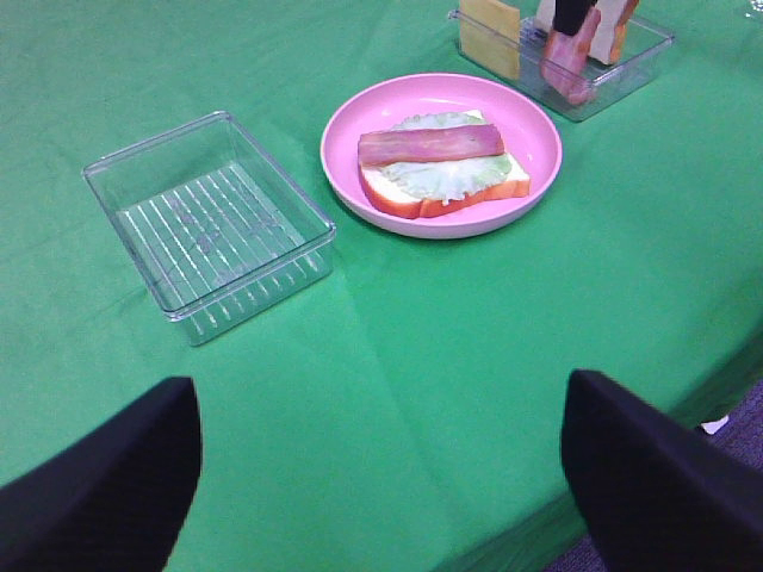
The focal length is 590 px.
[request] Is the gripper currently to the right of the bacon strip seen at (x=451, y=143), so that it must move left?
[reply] no
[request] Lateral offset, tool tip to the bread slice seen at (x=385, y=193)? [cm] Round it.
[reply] right: 1 cm
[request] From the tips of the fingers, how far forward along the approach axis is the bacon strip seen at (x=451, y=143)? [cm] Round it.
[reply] 41 cm
